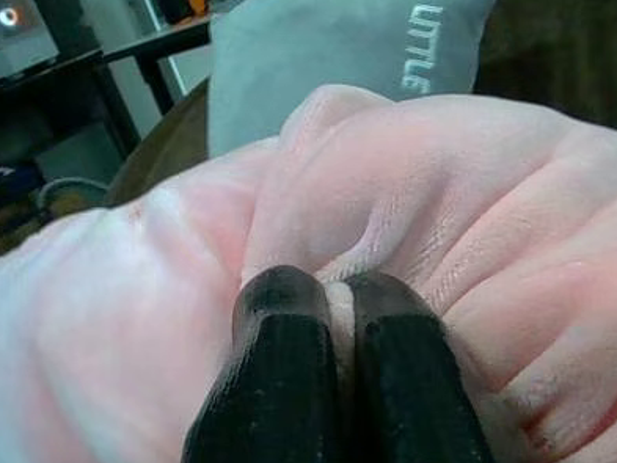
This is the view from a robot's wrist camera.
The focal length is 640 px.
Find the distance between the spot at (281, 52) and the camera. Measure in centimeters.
52.9
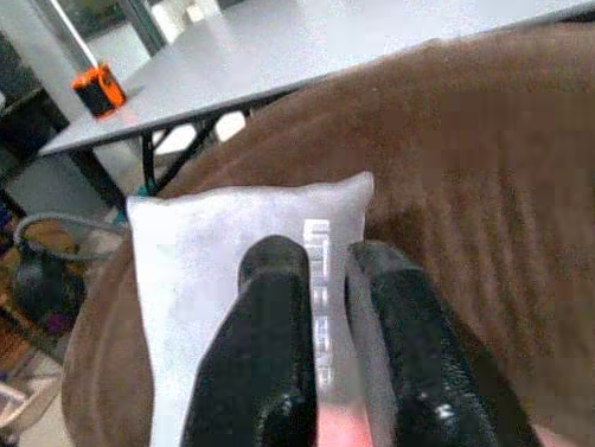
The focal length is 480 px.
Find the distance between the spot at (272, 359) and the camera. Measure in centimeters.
6.1
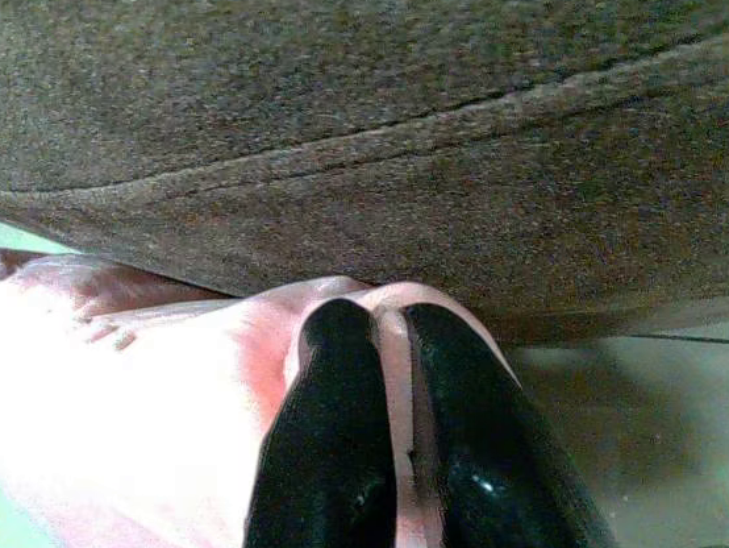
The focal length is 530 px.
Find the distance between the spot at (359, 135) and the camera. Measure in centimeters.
8.8
